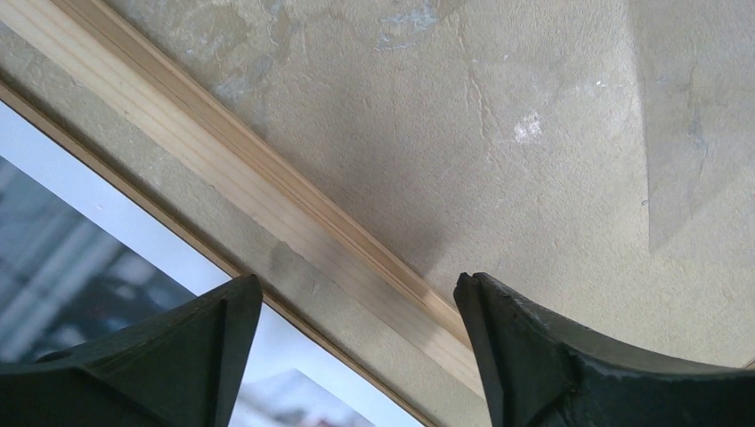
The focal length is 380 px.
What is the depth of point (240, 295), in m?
0.13
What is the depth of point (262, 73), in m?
0.14
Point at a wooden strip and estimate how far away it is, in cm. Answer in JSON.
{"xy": [79, 33], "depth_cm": 12.3}
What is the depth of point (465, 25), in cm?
14.0
